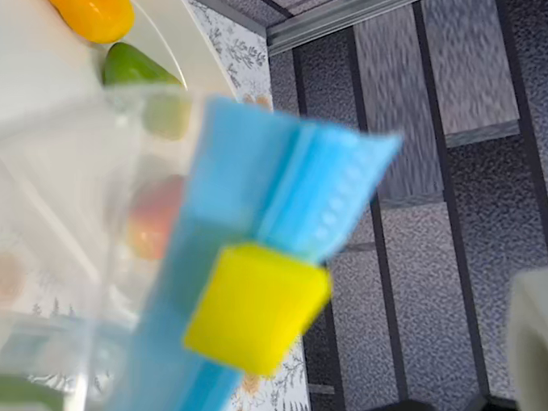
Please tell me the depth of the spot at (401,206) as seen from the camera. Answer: 33.6in
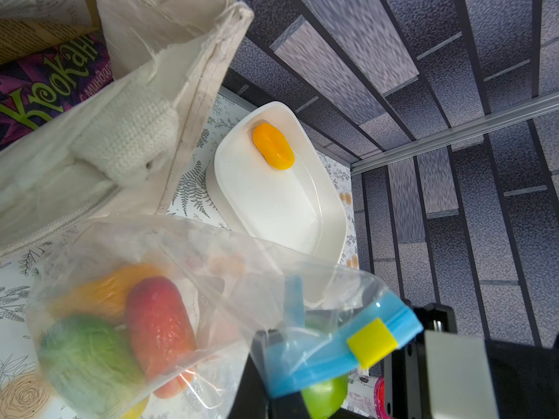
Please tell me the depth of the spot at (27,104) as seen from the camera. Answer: 7.2in
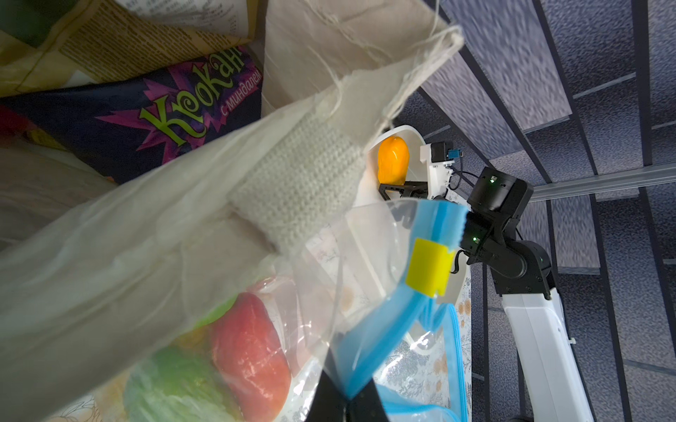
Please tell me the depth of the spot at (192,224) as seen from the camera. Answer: 2.8in
